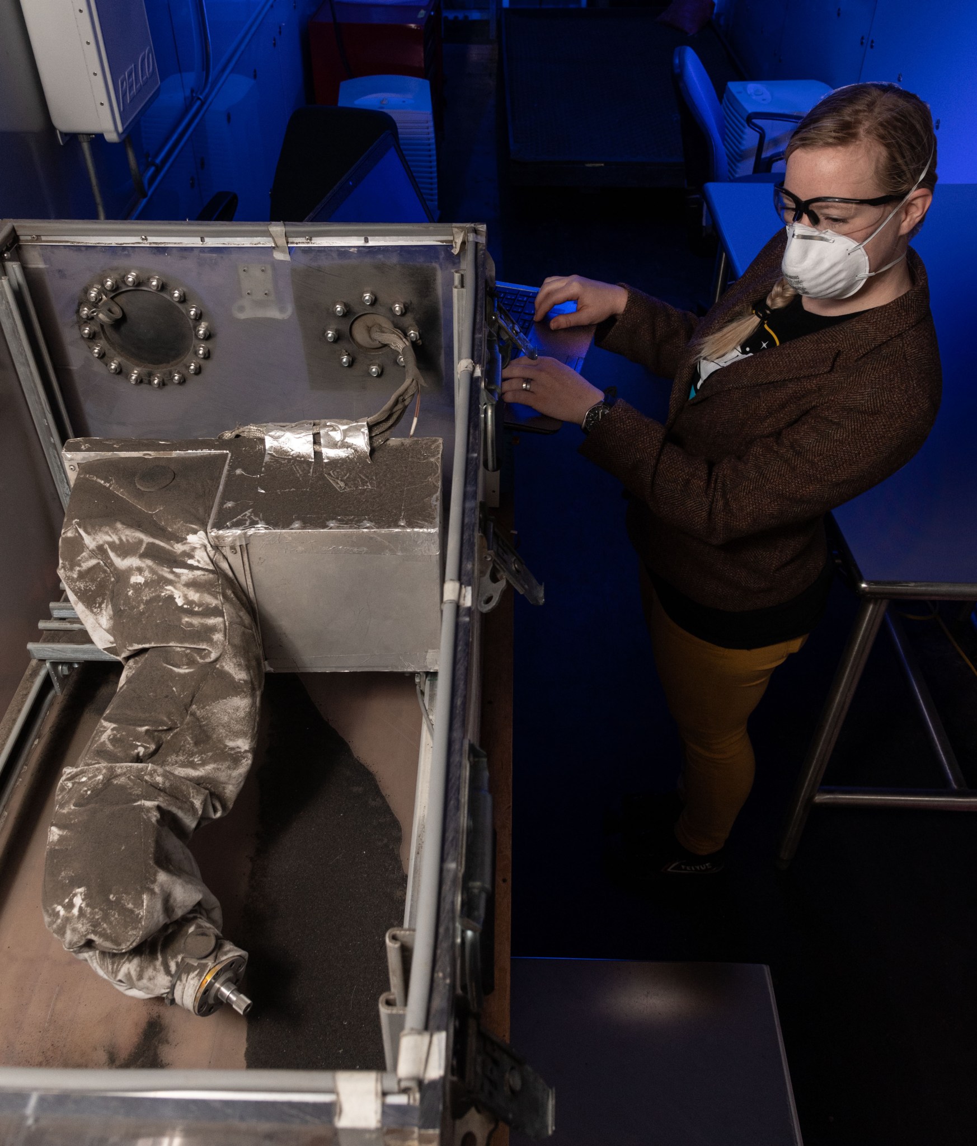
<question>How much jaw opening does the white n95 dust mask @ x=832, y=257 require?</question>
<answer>11 centimetres</answer>
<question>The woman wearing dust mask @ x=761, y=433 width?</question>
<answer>52 centimetres</answer>
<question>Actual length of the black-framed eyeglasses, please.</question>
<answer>15 centimetres</answer>
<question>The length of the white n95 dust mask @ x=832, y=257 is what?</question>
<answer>23 centimetres</answer>
